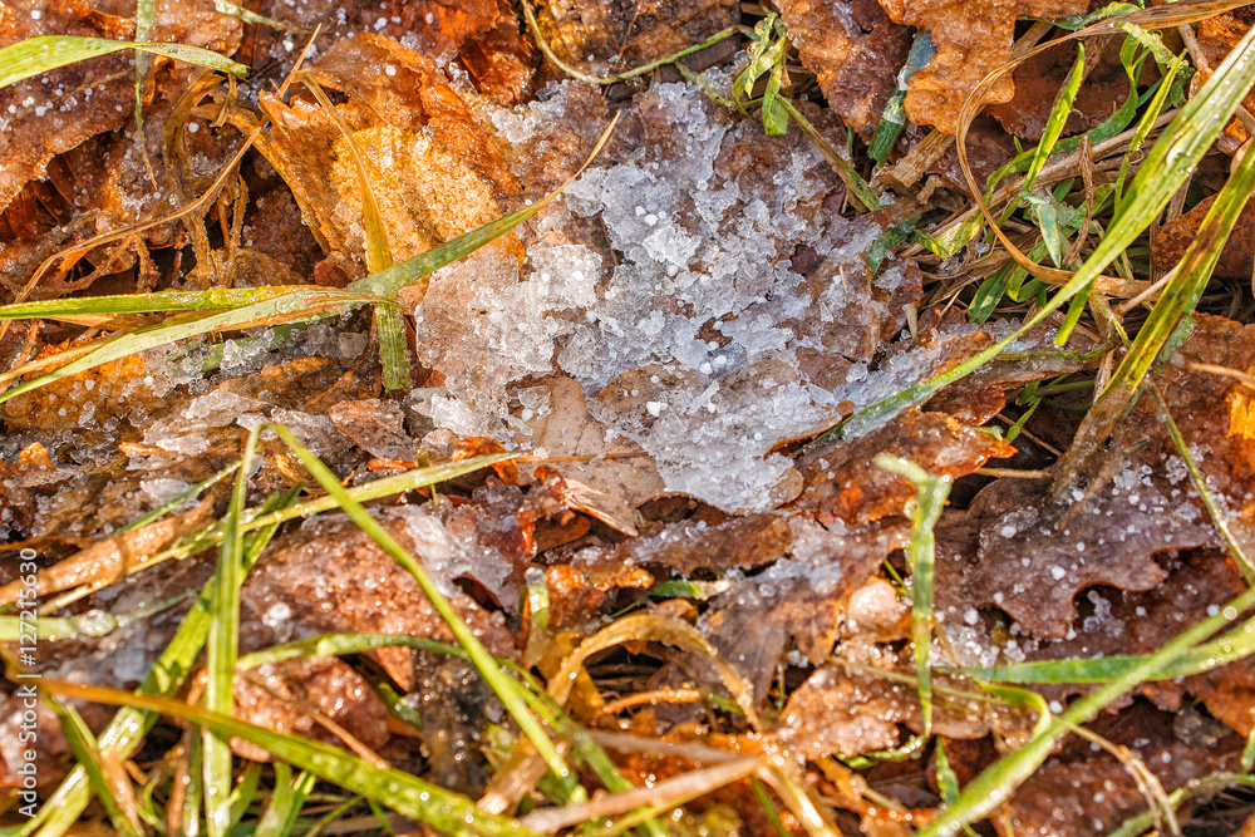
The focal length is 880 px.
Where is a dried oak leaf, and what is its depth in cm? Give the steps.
Location: (360, 590)
Edges: (245, 585), (501, 620)
Size in pixels = √((501 − 245)² + (620 − 585)²) = 258 px
True size ≈ 4.2 cm
Depth = focal length × true size / size in pixels = 880 × 4.2 / 258 = 14.3 cm
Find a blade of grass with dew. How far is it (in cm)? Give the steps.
Location: (329, 503)
Edges: (148, 560), (525, 451)
Size in pixels = √((525 − 148)² + (560 − 451)²) = 392 px
True size ≈ 6.7 cm
Depth = focal length × true size / size in pixels = 880 × 6.7 / 392 = 15.0 cm
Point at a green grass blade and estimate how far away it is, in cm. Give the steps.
Location: (446, 614)
Edges: (280, 426), (581, 798)
Size in pixels = √((581 − 280)² + (798 − 426)²) = 479 px
True size ≈ 7.0 cm
Depth = focal length × true size / size in pixels = 880 × 7.0 / 479 = 12.9 cm
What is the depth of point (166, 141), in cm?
19.5
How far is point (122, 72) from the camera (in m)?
0.197
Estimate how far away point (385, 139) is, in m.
0.186
